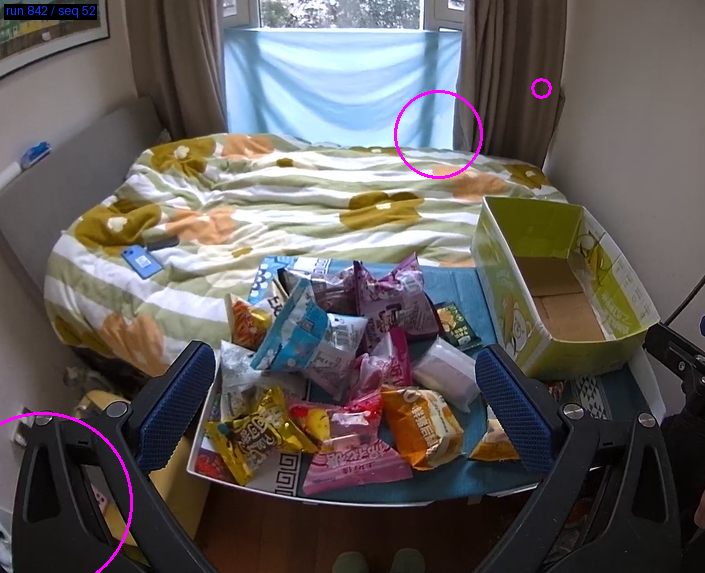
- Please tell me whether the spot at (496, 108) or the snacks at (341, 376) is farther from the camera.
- The spot at (496, 108).
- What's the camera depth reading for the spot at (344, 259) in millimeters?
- ~784 millimetres.
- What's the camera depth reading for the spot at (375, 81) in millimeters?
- ~1266 millimetres.
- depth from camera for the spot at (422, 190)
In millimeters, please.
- ~997 millimetres.
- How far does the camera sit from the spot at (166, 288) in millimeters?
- ~729 millimetres.
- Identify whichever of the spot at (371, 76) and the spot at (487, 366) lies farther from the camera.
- The spot at (371, 76).
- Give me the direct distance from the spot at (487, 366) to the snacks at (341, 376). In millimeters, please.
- ~260 millimetres.
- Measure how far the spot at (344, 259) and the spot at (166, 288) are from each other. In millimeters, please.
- ~492 millimetres.
